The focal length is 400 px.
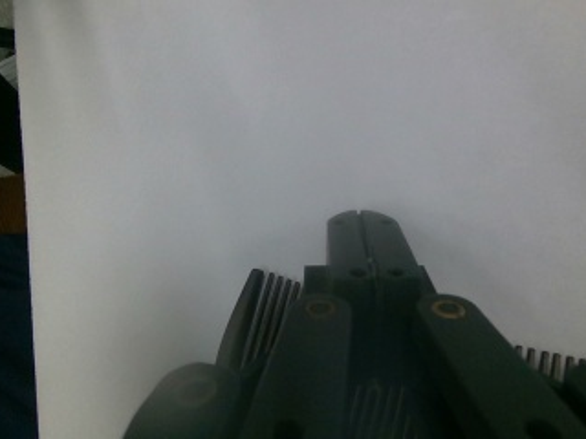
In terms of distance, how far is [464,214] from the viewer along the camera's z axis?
4.13 inches

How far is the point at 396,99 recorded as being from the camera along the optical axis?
0.391 feet

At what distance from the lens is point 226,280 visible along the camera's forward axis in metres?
0.121

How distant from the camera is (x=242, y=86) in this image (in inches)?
5.37

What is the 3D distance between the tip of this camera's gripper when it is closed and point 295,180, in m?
0.028

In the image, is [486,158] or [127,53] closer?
[486,158]

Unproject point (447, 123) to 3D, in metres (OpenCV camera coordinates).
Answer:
(0.045, -0.028, 0.113)

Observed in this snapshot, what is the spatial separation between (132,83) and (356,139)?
0.088 meters

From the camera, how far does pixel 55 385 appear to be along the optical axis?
5.06 inches

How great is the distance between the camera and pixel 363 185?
0.379ft

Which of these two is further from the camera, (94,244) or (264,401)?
(94,244)

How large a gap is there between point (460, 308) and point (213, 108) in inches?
4.10

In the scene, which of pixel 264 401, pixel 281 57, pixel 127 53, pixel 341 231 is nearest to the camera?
pixel 264 401

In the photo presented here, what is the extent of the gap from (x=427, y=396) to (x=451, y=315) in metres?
0.014

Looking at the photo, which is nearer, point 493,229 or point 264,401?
point 264,401

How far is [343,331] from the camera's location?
0.211 ft

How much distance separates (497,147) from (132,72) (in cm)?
13.0

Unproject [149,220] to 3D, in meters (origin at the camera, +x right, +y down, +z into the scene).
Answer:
(-0.047, 0.000, 0.134)

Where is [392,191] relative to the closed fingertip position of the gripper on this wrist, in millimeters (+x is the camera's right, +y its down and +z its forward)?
(11, -17, 1)

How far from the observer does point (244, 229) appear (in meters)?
0.123

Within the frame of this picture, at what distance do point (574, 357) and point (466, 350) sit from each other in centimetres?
5.4

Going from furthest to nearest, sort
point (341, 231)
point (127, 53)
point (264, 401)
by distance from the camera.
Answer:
point (127, 53)
point (341, 231)
point (264, 401)

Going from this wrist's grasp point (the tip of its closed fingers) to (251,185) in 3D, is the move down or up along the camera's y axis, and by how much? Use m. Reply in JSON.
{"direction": "up", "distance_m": 0.019}

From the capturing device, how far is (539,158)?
0.103m

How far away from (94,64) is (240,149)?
0.076m

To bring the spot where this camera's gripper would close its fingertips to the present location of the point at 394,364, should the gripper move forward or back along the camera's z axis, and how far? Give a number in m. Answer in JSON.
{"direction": "back", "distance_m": 0.032}

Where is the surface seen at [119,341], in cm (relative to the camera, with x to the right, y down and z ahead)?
(-5.3, 3.8, 12.6)
